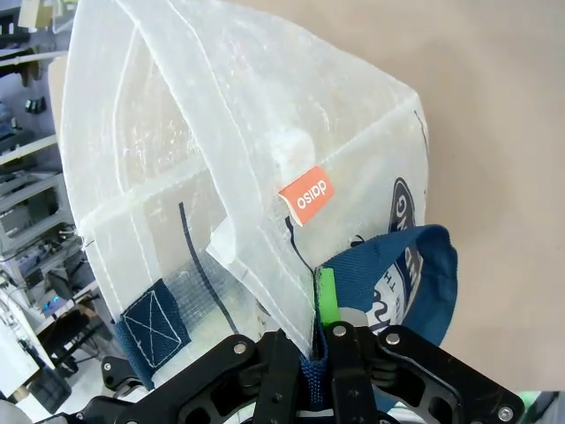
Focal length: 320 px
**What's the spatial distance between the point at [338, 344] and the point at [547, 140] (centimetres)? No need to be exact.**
approx 35 cm

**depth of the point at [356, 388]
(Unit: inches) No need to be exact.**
That's 3 in.

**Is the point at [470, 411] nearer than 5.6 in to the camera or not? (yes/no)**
Yes.

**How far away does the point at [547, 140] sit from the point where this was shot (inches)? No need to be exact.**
Its depth is about 10 in.

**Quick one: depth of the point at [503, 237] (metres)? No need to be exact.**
I'd estimate 0.31 m.

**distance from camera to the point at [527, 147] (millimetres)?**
Its depth is about 270 mm.

